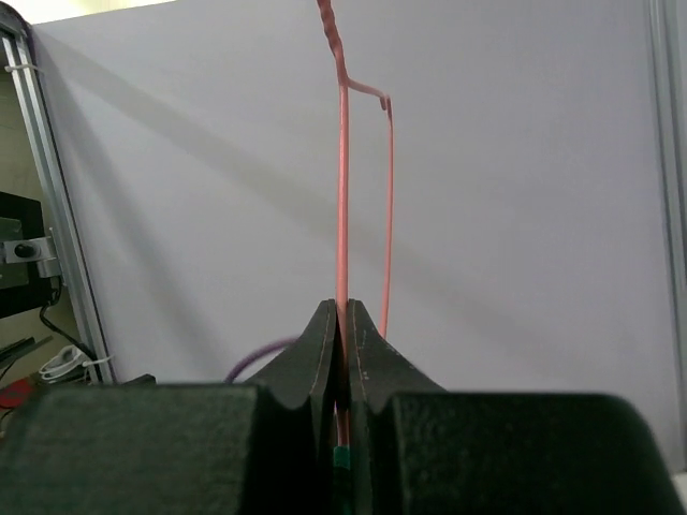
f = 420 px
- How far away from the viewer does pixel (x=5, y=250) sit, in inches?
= 25.4
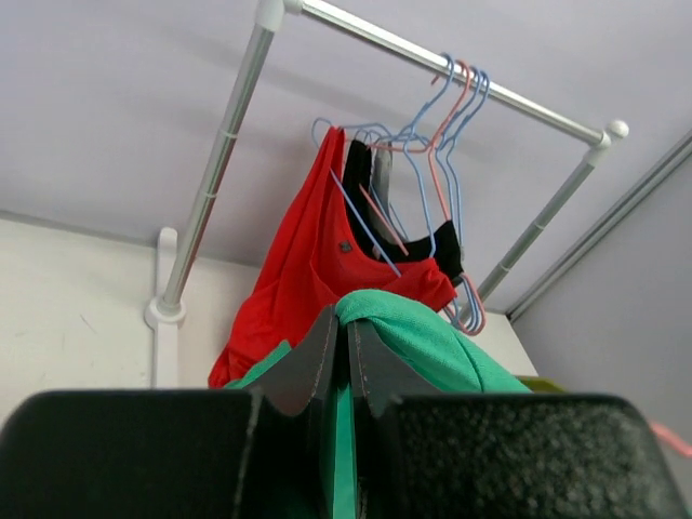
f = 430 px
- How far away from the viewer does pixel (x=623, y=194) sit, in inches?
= 36.9
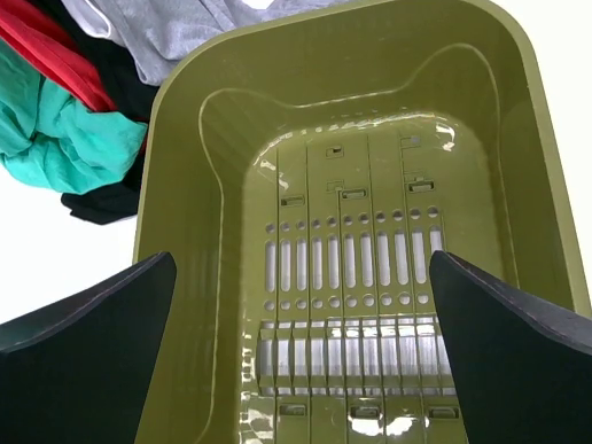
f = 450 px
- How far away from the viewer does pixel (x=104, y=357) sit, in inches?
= 4.0
